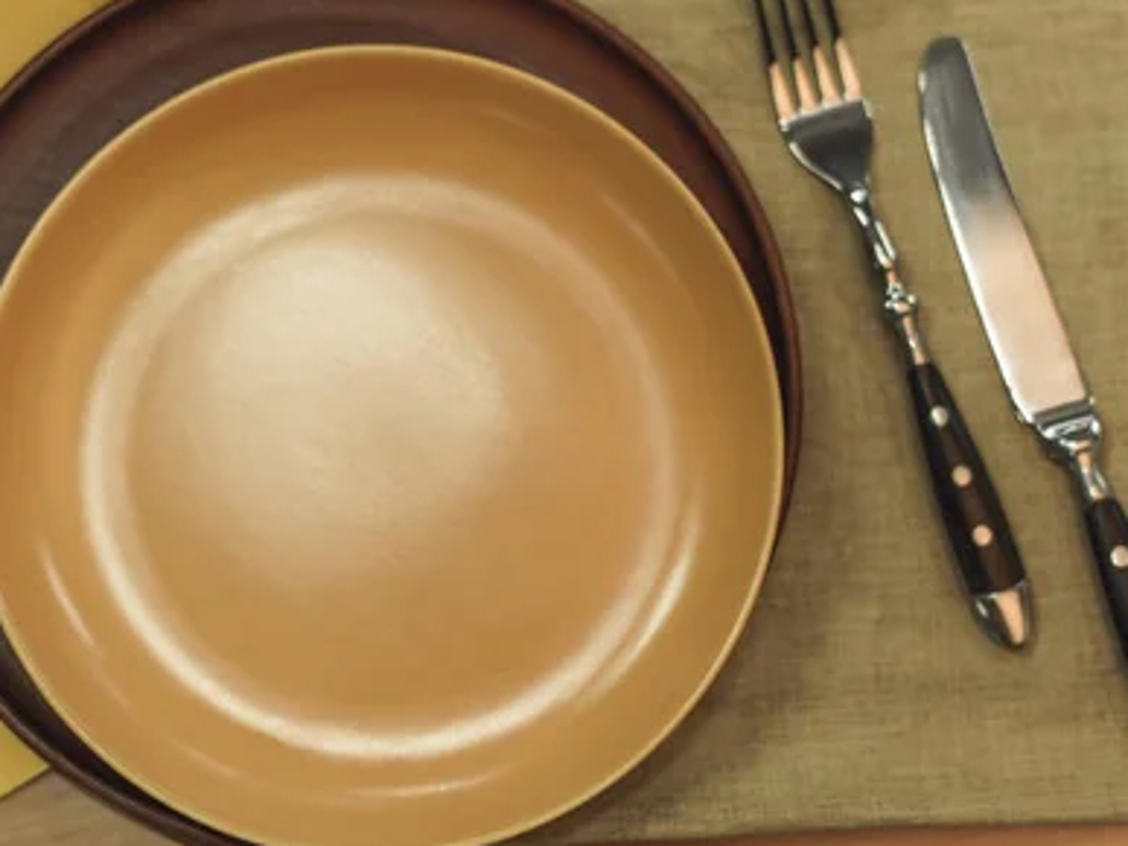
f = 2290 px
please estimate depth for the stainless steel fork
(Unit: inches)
26.4in
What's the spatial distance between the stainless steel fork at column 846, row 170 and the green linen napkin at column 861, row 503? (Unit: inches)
3.8in
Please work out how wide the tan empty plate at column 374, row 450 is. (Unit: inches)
9.0in
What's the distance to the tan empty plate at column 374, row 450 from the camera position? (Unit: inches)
25.5in
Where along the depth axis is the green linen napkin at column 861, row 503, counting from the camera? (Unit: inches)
26.0in
